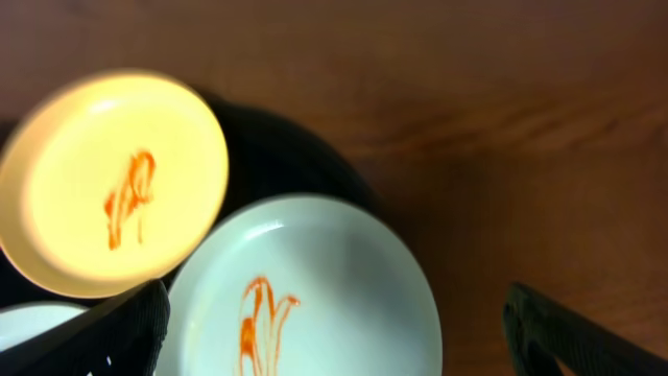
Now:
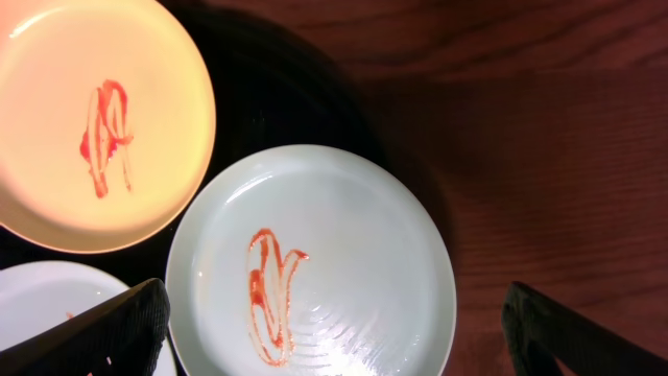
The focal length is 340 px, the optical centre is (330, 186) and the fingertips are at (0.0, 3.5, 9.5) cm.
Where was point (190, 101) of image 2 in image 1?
[207, 167]
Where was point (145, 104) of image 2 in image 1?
[169, 170]
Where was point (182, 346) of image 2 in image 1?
out of view
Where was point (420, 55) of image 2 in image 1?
[397, 138]
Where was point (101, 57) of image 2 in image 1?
[140, 133]
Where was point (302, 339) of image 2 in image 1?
out of view
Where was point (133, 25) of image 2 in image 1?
[170, 109]
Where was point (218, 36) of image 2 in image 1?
[237, 119]
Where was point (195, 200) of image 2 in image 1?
[199, 248]
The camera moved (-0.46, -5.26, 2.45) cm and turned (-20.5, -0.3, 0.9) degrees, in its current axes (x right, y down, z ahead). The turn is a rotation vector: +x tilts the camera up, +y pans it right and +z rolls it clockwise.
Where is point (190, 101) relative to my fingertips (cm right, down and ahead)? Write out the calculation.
In image 1: (207, 167)
Lens distortion: small
Without the rotation = (207, 167) rotated by (20.5, 0.3, -0.9) degrees = (197, 39)
Shift in y = 39 − 101 = -62 px
Pixels from centre = 39 − 186 = -147 px
Depth = (focal length × move down − pixels from centre × move ahead) ÷ shift = (340 × (-5.26) − (-147) × 2.45) ÷ (-62) = (-1788.4 − (-360.15)) ÷ (-62) = -1428.25 ÷ (-62) = 23.0 cm
Right of the camera = (x − centre x) × depth ÷ focal length = (190 − 330) × 23.0 ÷ 340 = -9.5 cm
Down from the camera = (y − centre y) × depth ÷ focal length = (101 − 186) × 23.0 ÷ 340 = -5.8 cm
From the fingertips = (right, down, depth) − fingertips = (-9.5, -5.8, 23.0) − (0.0, 3.5, 9.5) = (-9.5, -9.3, 13.5) cm
Would the fingertips close on that exact spot? no
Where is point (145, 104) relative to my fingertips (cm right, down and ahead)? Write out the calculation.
In image 1: (169, 170)
Lens distortion: small
Without the rotation = (169, 170) rotated by (20.5, 0.3, -0.9) degrees = (156, 43)
Shift in y = 43 − 104 = -61 px
Pixels from centre = 43 − 186 = -143 px
Depth = (focal length × move down − pixels from centre × move ahead) ÷ shift = (340 × (-5.26) − (-143) × 2.45) ÷ (-61) = (-1788.4 − (-350.35)) ÷ (-61) = -1438.05 ÷ (-61) = 23.6 cm
Right of the camera ≈ -13.0 cm
Down from the camera ≈ -5.7 cm
From the fingertips = (right, down, depth) − fingertips = (-13.0, -5.7, 23.6) − (0.0, 3.5, 9.5) = (-13.0, -9.2, 14.1) cm
Would the fingertips close on that exact spot? no
